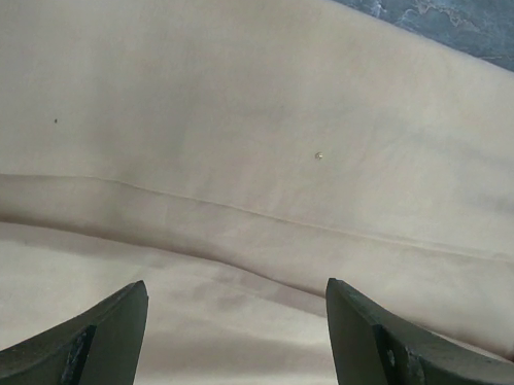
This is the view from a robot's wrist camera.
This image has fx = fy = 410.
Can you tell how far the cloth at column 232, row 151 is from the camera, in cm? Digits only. 20.9
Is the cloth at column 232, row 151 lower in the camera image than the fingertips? no
